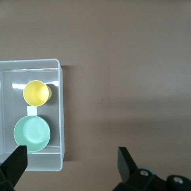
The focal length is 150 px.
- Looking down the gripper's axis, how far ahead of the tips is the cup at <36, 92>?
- 36.8 centimetres from the fingertips.
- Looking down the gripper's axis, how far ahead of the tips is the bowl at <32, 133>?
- 37.1 centimetres from the fingertips.
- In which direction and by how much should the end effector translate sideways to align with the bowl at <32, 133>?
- My estimate is 16.8 centimetres left.
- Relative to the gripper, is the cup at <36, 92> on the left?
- yes
